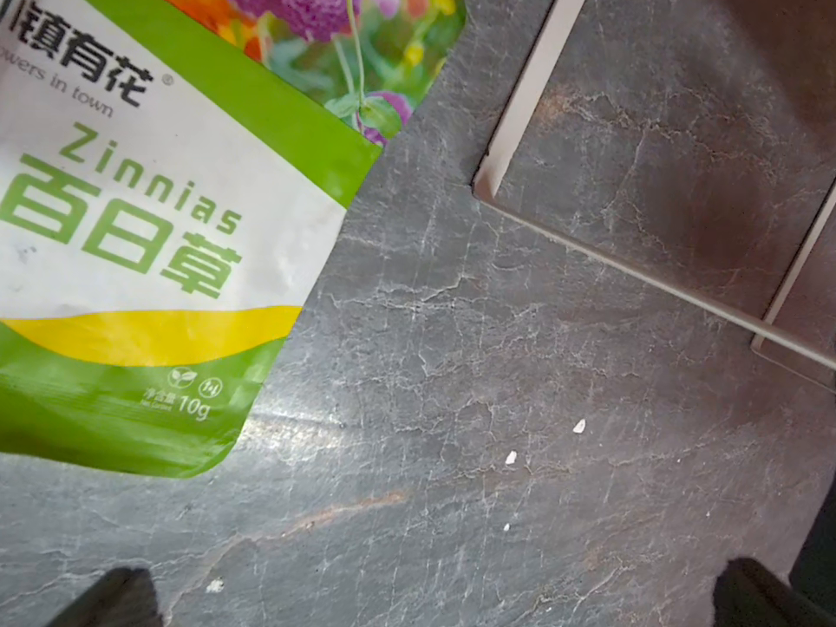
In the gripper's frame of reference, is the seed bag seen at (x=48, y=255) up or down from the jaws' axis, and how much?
up: 23 mm
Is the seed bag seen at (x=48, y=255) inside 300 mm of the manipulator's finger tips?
yes
